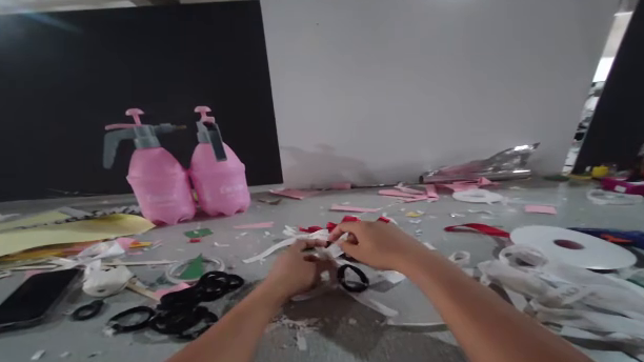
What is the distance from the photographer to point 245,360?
0.262 metres

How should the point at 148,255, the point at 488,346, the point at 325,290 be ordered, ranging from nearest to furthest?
the point at 488,346, the point at 325,290, the point at 148,255

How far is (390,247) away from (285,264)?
0.128 meters

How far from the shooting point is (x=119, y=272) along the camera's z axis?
0.447m

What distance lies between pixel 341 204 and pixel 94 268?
0.550 metres

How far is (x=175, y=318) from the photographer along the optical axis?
0.353 m

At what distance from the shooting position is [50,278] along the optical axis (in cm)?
47.1

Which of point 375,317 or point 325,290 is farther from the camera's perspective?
point 325,290

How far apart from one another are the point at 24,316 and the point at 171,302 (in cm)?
20.0

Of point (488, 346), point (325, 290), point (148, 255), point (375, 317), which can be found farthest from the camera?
point (148, 255)

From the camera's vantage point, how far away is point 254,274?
476 millimetres

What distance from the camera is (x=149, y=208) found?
27.38 inches

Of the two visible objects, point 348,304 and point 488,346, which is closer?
point 488,346

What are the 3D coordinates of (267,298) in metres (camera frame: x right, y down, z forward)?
(-0.058, 0.167, 0.330)

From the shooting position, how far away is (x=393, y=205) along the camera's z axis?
81.0 cm

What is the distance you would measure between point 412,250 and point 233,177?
50.7cm

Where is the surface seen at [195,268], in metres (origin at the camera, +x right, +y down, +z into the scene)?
(-0.204, 0.187, 0.500)

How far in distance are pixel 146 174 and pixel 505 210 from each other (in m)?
0.768

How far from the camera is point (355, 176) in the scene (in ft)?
3.284

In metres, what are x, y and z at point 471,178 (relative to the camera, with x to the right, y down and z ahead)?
(0.427, -0.005, 1.014)

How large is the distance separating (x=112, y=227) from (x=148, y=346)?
19.51 inches

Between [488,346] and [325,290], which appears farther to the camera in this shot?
[325,290]

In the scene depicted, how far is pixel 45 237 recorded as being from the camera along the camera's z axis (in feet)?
2.122
